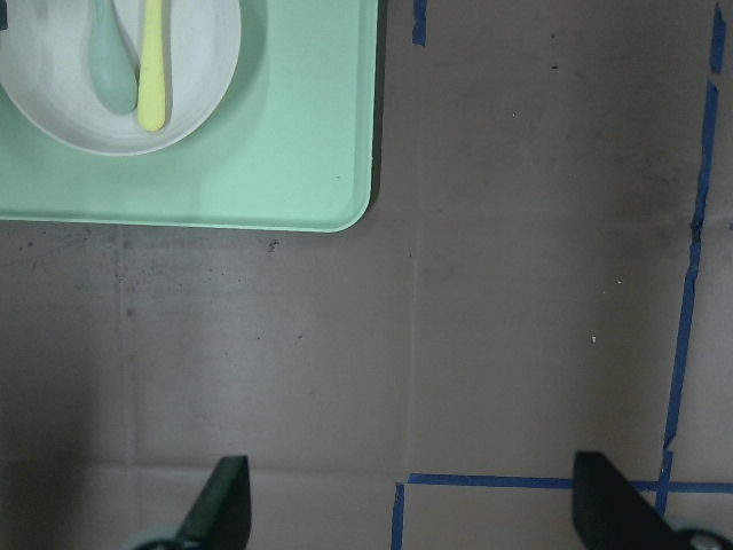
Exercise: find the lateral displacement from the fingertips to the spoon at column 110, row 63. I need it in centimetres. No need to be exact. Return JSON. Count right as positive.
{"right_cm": -22}
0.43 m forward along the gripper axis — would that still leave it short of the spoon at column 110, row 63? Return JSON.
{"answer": false}
